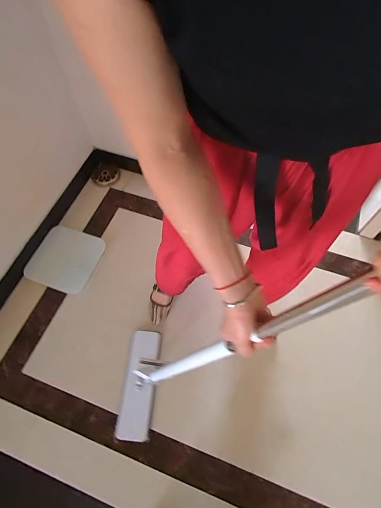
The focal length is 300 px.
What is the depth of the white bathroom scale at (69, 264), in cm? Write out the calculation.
Edge pixels: (80, 231), (50, 288)
Real span ≈ 27.3 cm
Apparent span = √((80 - 50)² + (288 - 231)²) = 64 px
Depth = focal length × real span / apparent span = 300 × 27.3 / 64 = 128.0 cm
